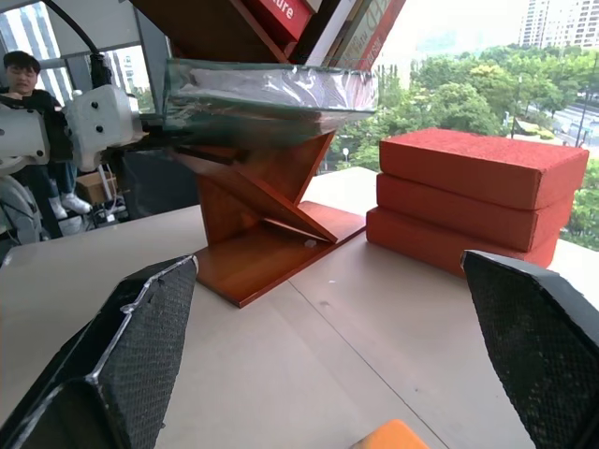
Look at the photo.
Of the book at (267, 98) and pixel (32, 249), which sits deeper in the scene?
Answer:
Pixel (32, 249).
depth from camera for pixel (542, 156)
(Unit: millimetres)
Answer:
Around 383 mm.
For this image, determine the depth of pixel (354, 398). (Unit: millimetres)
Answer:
Around 311 mm.
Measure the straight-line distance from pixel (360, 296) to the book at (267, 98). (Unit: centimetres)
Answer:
Around 25.9 cm.
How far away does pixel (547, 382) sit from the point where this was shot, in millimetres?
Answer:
Around 67 mm.
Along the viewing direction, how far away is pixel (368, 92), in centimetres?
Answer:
Around 31.0 cm.
